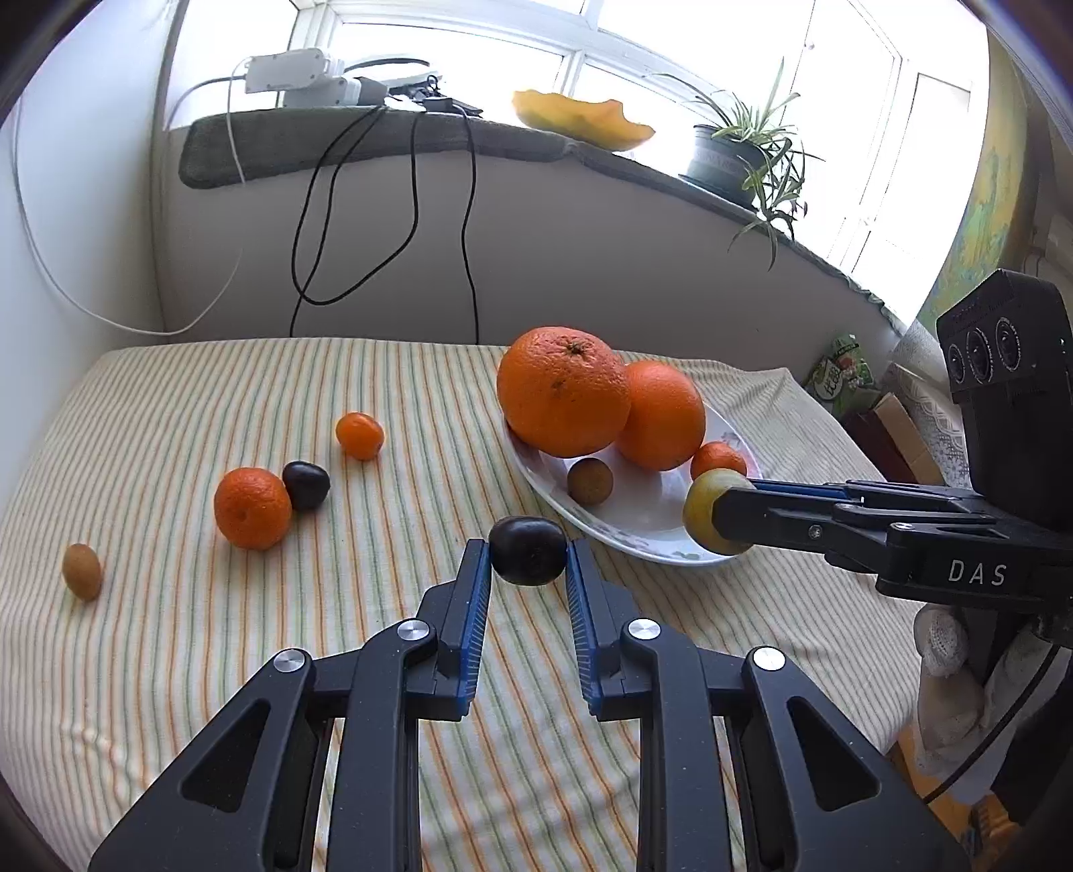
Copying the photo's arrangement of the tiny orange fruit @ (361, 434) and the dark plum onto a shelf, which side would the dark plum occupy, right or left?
right
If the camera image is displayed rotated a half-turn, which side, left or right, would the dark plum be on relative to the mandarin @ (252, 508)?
left
